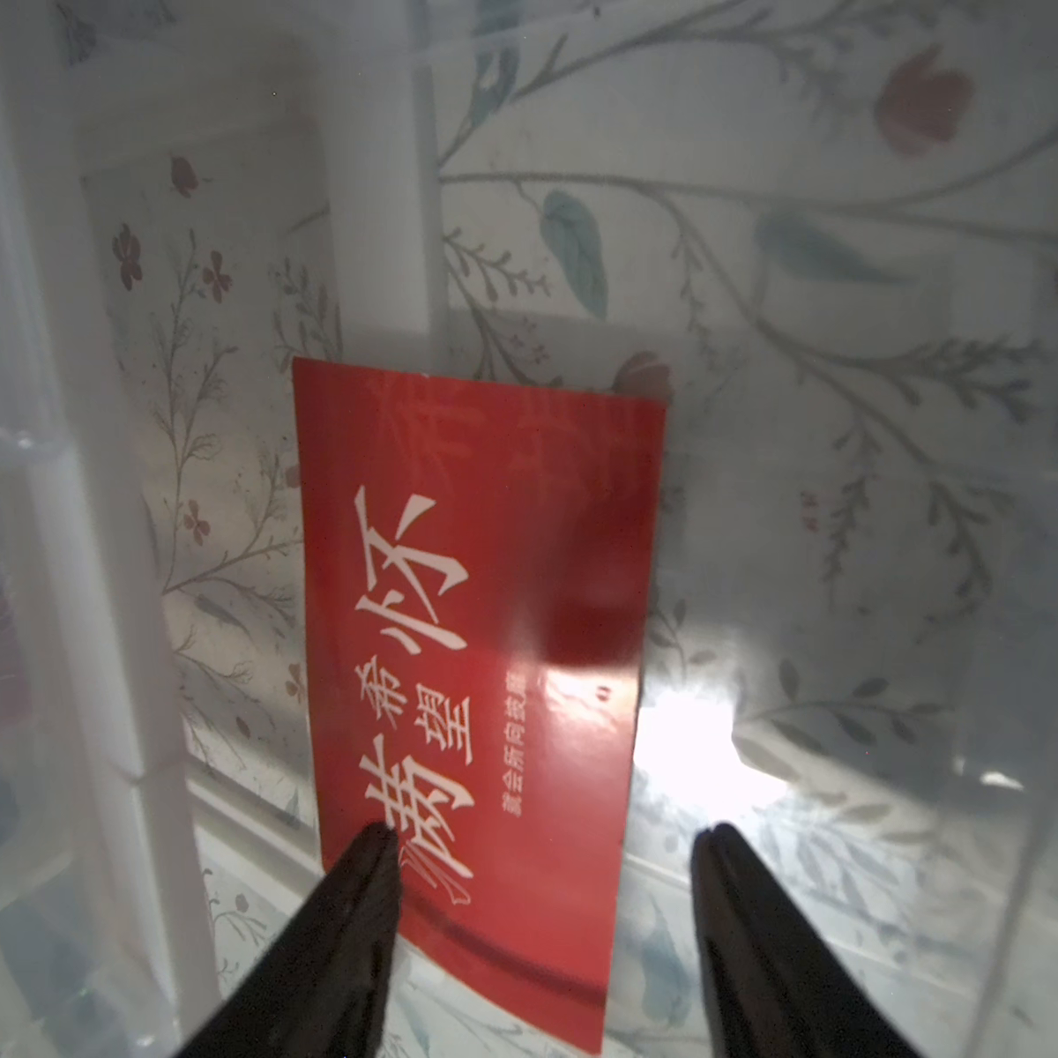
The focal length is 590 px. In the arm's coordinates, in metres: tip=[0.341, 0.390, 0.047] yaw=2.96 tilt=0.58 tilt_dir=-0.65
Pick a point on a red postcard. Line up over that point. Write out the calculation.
Red postcard: pixel (478, 494)
Spot straight below the gripper: (646, 746)
Gap right in the image ≈ -0.037 m
Gap up in the image ≈ 0.048 m
Image right, in the arm's axes = (cos(yaw), sin(yaw)) = (cos(2.96), sin(2.96)) = (-0.984, 0.181)
Image up, in the arm's axes = (-sin(yaw), cos(yaw)) = (-0.181, -0.984)
Move = gap right · image right + gap up · image up = -0.037 · (-0.984, 0.181) + 0.048 · (-0.181, -0.984) = (0.028, -0.054) m
Target = tip + move = (0.341, 0.390) + (0.028, -0.054) = (0.369, 0.336) m
Length of the move = √(0.028² + (-0.054)²) = 0.061 m
Lined up before the move (within 0.02 m)? 0.061 ≥ 0.02, so no
